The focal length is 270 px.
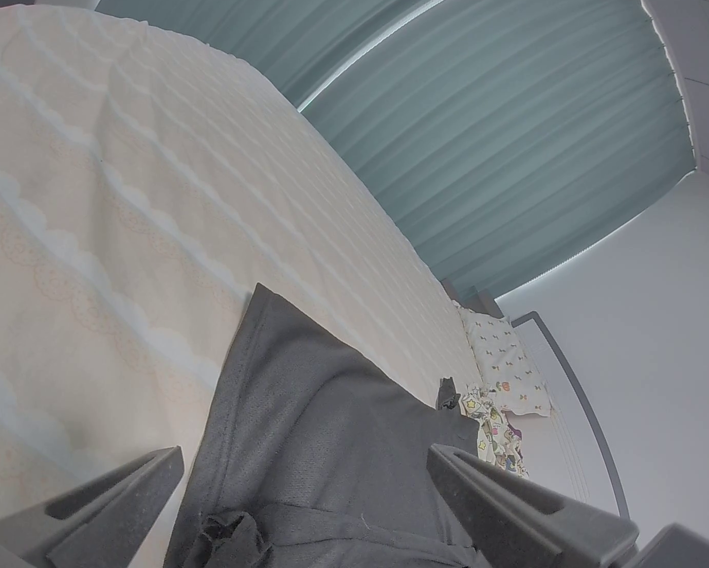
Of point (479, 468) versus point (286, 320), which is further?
point (286, 320)

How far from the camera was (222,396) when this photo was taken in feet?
0.429

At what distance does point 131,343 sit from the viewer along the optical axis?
0.336 ft

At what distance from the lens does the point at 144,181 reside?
0.165 metres

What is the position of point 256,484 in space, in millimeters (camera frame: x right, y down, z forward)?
(-49, 106, 111)

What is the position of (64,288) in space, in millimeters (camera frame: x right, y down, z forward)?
(-138, -4, 83)

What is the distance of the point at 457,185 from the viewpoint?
5.057 feet

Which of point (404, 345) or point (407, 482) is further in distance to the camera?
point (404, 345)

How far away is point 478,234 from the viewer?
1.722 metres

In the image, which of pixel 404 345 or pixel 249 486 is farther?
pixel 404 345

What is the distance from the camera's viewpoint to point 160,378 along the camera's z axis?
10.7cm

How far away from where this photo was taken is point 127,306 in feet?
0.364

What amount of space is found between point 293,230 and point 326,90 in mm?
1306

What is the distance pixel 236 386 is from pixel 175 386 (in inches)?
1.50

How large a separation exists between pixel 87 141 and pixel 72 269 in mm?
123

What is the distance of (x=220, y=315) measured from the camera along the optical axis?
0.541ft

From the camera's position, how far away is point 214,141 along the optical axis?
0.292 metres

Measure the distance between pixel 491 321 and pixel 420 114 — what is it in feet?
4.023

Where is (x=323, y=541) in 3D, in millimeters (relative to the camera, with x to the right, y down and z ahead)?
(-12, 154, 117)

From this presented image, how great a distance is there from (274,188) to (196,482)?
1.167 feet

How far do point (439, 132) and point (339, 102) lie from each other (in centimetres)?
55.0

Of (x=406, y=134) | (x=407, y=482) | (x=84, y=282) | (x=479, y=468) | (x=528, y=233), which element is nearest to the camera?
(x=479, y=468)

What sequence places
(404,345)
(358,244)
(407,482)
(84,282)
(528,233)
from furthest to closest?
(528,233) > (358,244) > (404,345) > (407,482) > (84,282)
